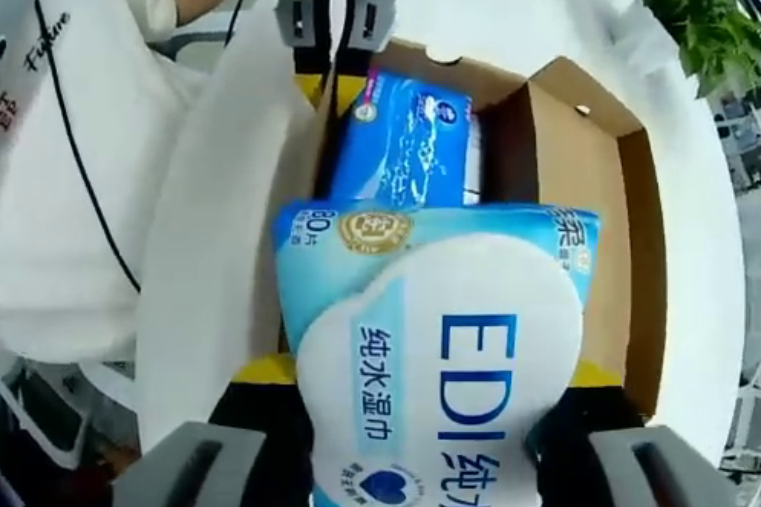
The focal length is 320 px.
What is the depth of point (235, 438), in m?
0.051
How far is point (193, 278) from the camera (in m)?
0.212
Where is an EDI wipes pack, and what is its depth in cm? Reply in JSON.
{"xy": [441, 345], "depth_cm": 7.0}
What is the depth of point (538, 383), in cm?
6.8
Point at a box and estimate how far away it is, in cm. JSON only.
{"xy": [561, 144], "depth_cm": 24.2}
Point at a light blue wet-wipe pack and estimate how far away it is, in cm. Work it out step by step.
Location: (408, 137)
Opposite edges: (347, 133), (466, 151)
Size in pixels = √((466 − 347)² + (151 − 133)²) = 120 px
Real size ≈ 9.2 cm
Distance = focal length × real size / size in pixels = 320 × 9.2 / 120 = 24.5 cm
